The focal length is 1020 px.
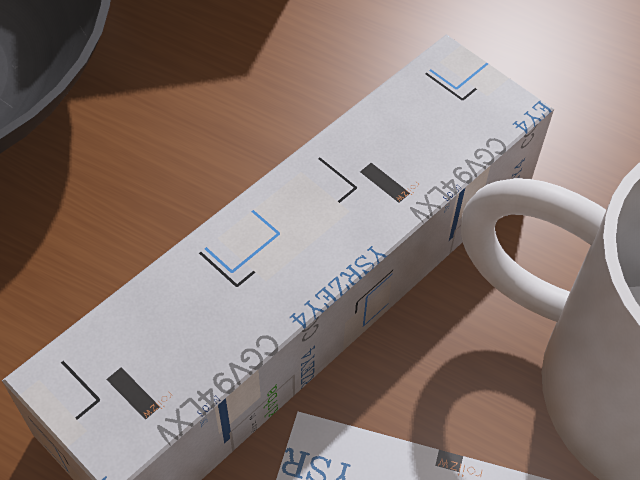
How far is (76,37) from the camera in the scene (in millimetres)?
361

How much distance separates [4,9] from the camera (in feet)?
1.280

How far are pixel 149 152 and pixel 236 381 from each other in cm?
11.9

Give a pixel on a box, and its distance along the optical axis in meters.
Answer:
(279,277), 0.289 meters

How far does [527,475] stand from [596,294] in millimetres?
70

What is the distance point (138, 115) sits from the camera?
371 mm

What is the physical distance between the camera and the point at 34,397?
0.880ft

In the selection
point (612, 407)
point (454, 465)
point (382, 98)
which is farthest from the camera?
point (382, 98)

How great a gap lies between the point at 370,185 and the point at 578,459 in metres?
0.102

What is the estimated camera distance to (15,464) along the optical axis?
11.77 inches

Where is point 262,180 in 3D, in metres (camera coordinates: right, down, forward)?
(-0.017, -0.018, 0.307)

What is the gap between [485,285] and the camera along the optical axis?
334 mm

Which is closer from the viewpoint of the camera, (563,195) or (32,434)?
(563,195)

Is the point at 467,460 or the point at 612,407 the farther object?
the point at 467,460

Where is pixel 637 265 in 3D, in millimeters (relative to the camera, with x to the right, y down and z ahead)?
(99, 8, 318)

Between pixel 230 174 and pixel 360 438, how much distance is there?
4.19 inches

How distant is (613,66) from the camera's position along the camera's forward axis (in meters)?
0.387

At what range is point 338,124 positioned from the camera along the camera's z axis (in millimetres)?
319
